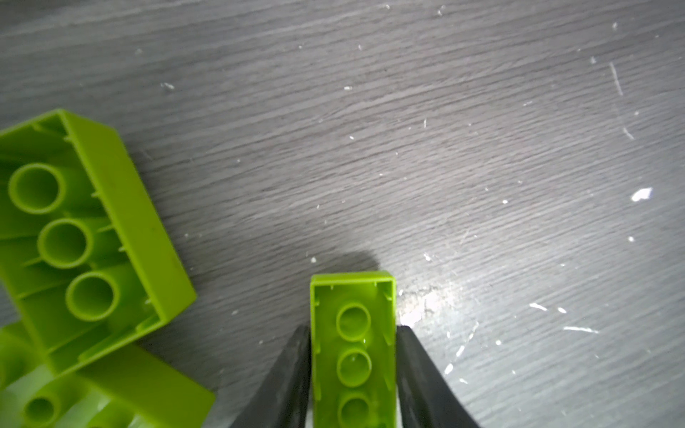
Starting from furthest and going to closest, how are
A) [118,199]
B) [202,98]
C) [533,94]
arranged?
[533,94] > [202,98] > [118,199]

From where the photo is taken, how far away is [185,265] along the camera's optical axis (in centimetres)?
9.2

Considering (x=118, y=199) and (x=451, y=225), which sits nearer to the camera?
(x=118, y=199)

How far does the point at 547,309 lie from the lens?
11.6 centimetres

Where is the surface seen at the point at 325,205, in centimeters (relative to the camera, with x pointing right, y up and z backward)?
(-1.1, -0.1, -10.0)

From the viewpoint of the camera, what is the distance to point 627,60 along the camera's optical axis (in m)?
0.122

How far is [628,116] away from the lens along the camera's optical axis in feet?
0.401

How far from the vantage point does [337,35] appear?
0.328ft

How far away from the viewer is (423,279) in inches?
4.20

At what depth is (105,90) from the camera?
8.8 cm

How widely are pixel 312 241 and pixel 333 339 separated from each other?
3.6 centimetres

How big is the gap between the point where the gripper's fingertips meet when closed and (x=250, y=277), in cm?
4.6

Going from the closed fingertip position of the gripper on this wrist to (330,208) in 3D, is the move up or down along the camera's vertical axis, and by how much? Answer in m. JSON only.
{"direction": "up", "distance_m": 0.049}

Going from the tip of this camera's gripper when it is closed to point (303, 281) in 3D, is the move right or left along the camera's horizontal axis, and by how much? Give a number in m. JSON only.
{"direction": "left", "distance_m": 0.019}

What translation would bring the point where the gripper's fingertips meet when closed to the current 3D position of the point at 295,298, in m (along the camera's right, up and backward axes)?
(-0.022, 0.015, -0.004)

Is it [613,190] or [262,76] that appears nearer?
[262,76]

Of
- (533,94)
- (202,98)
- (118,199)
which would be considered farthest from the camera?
(533,94)

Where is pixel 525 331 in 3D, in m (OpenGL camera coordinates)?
(0.083, -0.057, -0.114)

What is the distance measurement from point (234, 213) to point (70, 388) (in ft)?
0.209

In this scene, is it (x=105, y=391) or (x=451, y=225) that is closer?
(x=105, y=391)

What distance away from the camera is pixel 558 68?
0.116 meters

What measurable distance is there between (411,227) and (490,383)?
0.079 metres

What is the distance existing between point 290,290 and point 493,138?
11.0cm

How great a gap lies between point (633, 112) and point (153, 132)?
22.3cm

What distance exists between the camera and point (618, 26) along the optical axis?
0.121 m

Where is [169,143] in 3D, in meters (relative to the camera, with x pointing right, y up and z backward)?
(-0.069, 0.021, -0.091)

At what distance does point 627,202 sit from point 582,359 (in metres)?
0.078
